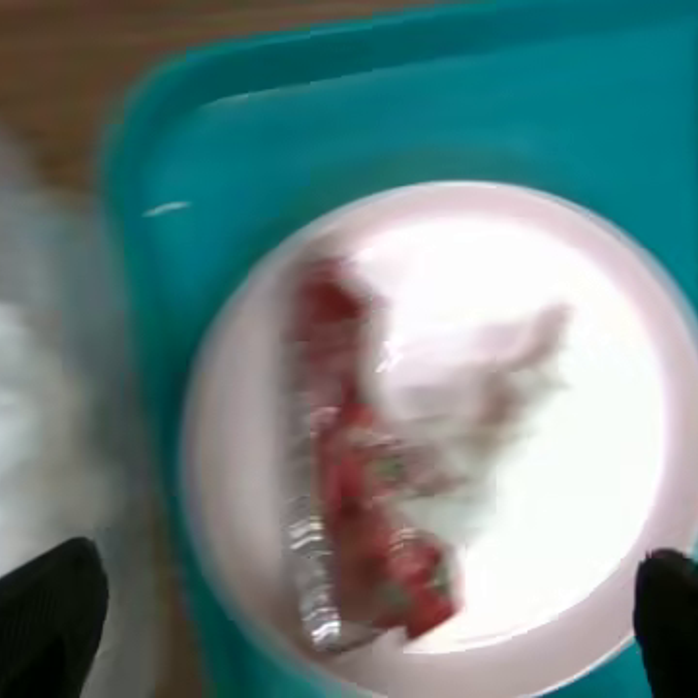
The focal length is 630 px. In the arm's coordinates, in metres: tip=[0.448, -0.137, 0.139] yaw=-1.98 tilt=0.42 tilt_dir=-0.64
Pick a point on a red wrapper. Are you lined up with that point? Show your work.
Red wrapper: pixel (369, 472)
Where the gripper would land: (335, 432)
Error right in the picture ≈ 0.012 m
Error up in the picture ≈ -0.015 m
Picture right, in the arm's axes = (cos(yaw), sin(yaw)) = (cos(-1.98), sin(-1.98)) = (-0.398, -0.917)
Picture up, in the arm's axes = (-sin(yaw), cos(yaw)) = (0.917, -0.398)
Move = error right × picture right + error up × picture up = 0.012 × (-0.398, -0.917) + (-0.015) × (0.917, -0.398) = (-0.019, -0.005) m
Target = tip + move = (0.448, -0.137) + (-0.019, -0.005) = (0.429, -0.142) m
Distance to move = √((-0.019)² + (-0.005)²) = 0.01965 m
Lined up (within 0.02 m)? 0.01965 < 0.02, so yes
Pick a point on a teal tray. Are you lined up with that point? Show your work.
Teal tray: pixel (538, 95)
Where the gripper would land: (335, 432)
Error right in the picture ≈ 0.076 m
Error up in the picture ≈ 0.122 m
Picture right, in the arm's axes = (cos(yaw), sin(yaw)) = (cos(-1.98), sin(-1.98)) = (-0.398, -0.917)
Picture up, in the arm's axes = (-sin(yaw), cos(yaw)) = (0.917, -0.398)
Move = error right × picture right + error up × picture up = 0.076 × (-0.398, -0.917) + 0.122 × (0.917, -0.398) = (0.082, -0.118) m
Target = tip + move = (0.448, -0.137) + (0.082, -0.118) = (0.530, -0.255) m
Distance to move = √(0.082² + (-0.118)²) = 0.144 m
Lined up (within 0.02 m)? 0.144 ≥ 0.02, so no
